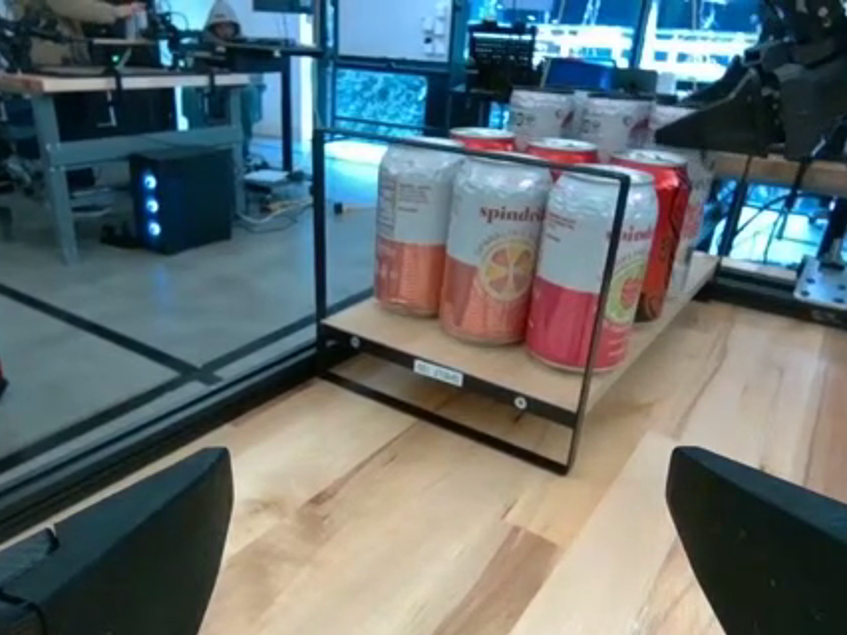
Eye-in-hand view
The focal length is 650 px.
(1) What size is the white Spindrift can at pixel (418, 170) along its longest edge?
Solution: 0.111 m
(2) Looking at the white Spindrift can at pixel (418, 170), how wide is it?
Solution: 0.051 m
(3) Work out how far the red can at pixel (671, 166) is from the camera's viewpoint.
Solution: 0.431 m
